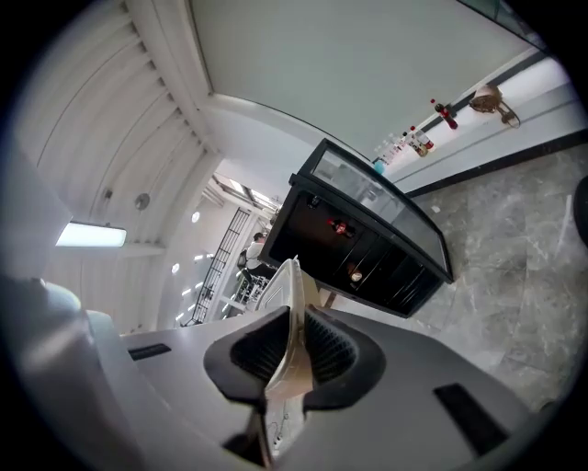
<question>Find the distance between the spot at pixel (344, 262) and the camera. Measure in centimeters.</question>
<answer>81.1 cm.</answer>
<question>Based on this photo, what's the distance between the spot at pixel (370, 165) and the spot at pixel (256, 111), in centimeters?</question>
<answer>Best guess: 164.9 cm.</answer>
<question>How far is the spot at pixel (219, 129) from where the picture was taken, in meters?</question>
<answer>It's 1.792 m away.</answer>
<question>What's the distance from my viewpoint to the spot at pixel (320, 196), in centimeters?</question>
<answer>Its depth is about 52.8 cm.</answer>
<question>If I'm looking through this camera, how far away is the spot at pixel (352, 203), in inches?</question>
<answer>I'd estimate 20.4 in.</answer>
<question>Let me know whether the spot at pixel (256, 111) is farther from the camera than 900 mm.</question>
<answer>yes</answer>
